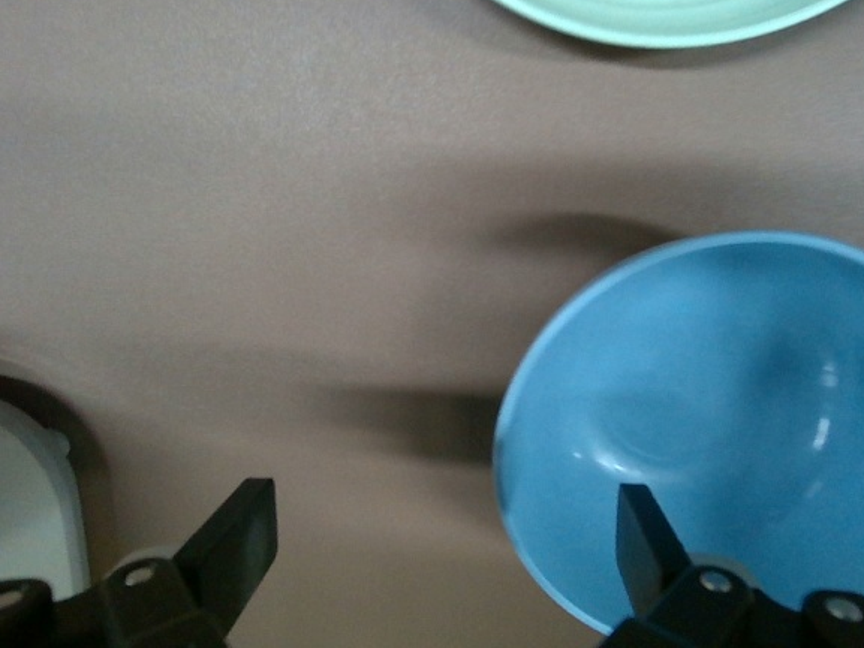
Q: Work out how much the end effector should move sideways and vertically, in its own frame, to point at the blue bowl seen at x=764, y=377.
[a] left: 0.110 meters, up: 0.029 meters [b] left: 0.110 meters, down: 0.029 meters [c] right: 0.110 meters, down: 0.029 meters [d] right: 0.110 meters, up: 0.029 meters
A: [d]
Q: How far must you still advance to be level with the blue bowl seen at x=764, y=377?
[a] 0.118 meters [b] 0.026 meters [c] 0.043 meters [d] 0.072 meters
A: [c]
